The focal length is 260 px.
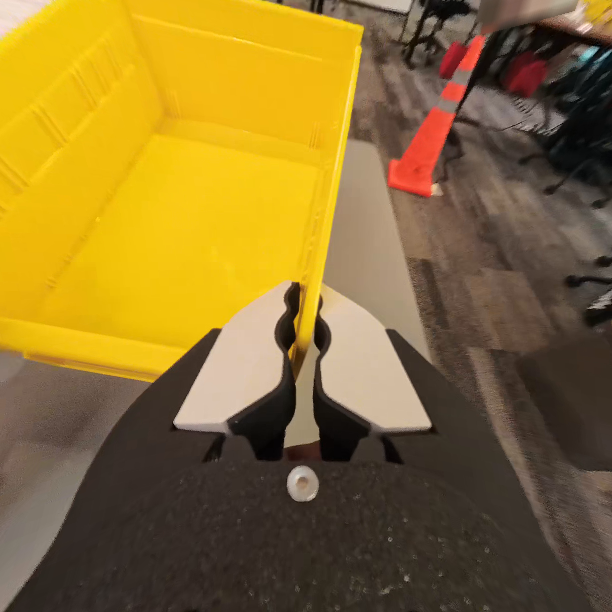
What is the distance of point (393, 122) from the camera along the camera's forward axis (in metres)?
2.226

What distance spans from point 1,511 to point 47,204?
21.8 cm

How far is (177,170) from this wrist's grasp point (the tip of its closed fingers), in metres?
0.221

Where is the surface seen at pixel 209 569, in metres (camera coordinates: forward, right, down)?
(0.039, -0.015, 0.040)

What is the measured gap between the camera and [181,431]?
2.43 inches

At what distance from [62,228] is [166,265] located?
7.6cm

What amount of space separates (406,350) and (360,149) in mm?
573

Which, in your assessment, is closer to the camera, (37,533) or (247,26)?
(37,533)

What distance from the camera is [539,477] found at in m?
0.894

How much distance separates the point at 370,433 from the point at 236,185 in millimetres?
268

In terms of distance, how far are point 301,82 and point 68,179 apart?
21.8cm

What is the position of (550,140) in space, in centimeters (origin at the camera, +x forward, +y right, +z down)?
(235.1, 224.0, -151.4)

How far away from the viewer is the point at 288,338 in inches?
4.11

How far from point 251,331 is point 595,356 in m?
1.261

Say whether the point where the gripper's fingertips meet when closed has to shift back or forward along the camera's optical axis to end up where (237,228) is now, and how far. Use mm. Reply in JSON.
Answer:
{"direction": "forward", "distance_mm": 100}

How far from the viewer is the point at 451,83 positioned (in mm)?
1327

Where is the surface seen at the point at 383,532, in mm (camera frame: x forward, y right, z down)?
(43, 13, 38)

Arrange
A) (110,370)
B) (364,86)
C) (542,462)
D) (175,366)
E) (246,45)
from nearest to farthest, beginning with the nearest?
(175,366) < (110,370) < (246,45) < (542,462) < (364,86)

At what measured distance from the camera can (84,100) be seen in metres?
0.201

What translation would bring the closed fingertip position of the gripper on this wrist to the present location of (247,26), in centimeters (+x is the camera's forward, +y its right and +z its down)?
(7.5, -4.9, -22.7)

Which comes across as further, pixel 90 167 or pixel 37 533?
pixel 90 167

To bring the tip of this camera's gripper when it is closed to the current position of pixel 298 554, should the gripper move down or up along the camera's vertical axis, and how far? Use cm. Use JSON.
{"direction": "down", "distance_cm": 5.0}

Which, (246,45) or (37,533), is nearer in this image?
(37,533)

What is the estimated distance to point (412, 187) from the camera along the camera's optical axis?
1.641m

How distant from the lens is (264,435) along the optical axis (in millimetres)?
70

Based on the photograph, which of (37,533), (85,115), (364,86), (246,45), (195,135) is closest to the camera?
(37,533)

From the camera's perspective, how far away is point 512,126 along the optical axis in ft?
8.590
